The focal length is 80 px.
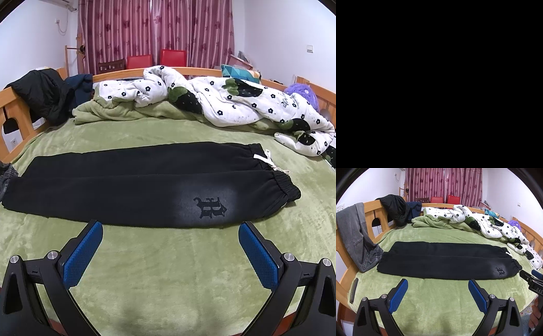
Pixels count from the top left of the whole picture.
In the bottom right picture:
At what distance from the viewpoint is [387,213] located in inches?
23.98

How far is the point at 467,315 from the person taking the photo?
21.1 centimetres

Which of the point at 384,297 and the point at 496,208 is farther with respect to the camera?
the point at 496,208

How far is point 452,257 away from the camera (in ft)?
1.333

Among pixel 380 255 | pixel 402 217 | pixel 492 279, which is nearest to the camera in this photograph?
pixel 492 279

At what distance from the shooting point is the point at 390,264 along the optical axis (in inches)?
14.22

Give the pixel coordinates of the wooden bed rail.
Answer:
[371,205]

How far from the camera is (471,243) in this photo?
1.965ft

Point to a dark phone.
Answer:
(354, 290)

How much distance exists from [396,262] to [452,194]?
2.437 metres

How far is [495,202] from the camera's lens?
142.5 centimetres

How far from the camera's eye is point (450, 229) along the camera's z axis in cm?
78.7

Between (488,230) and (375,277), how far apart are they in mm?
1003

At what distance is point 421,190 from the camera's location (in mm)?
1690

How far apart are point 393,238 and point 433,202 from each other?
1854 mm

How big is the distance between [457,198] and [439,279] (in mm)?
2315

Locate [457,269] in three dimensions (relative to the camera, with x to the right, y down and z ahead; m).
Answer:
(0.092, 0.055, 0.364)

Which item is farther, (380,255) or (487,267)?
(380,255)

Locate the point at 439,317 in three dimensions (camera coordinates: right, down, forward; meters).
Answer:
(0.003, 0.198, 0.207)
